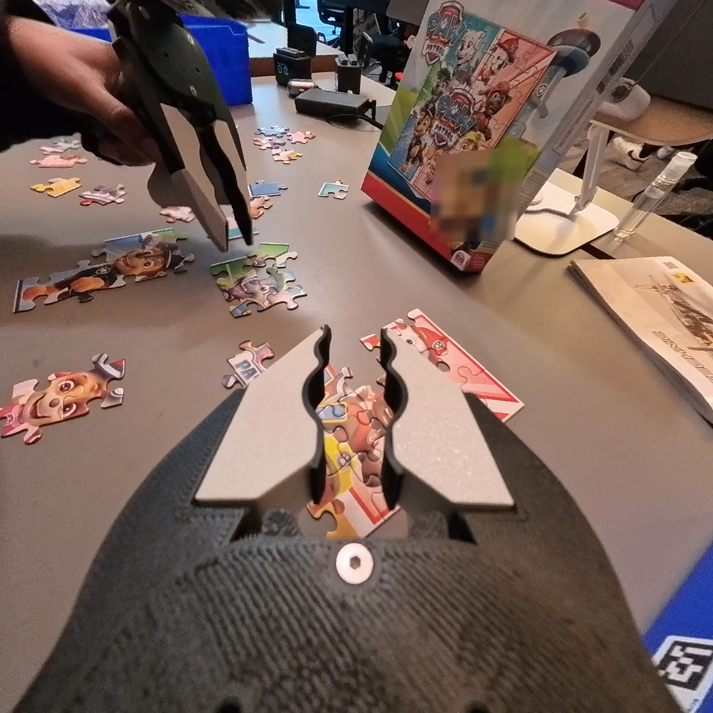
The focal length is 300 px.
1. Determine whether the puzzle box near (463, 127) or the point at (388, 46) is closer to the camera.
the puzzle box near (463, 127)
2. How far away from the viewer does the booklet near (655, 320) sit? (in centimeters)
27.7 cm
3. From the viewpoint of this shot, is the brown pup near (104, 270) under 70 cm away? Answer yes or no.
yes
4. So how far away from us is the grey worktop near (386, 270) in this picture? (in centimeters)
30.6 cm
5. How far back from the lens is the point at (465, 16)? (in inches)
9.9 in
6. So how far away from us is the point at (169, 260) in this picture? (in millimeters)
294 mm
